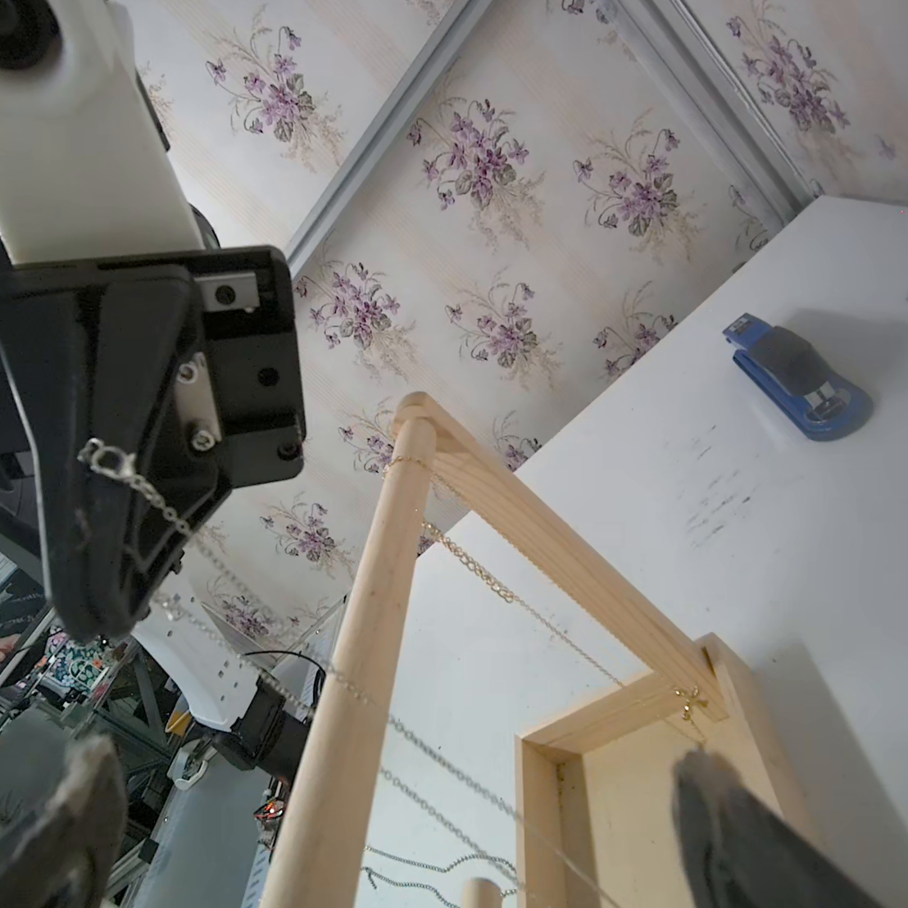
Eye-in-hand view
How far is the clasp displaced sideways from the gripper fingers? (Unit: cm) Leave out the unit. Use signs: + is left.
+6.2
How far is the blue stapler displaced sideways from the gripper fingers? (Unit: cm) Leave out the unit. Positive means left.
-26.9
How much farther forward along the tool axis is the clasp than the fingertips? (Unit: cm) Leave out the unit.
4.3
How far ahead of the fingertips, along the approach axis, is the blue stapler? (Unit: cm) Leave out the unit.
29.3
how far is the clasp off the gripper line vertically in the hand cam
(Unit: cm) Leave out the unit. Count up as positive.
+3.4
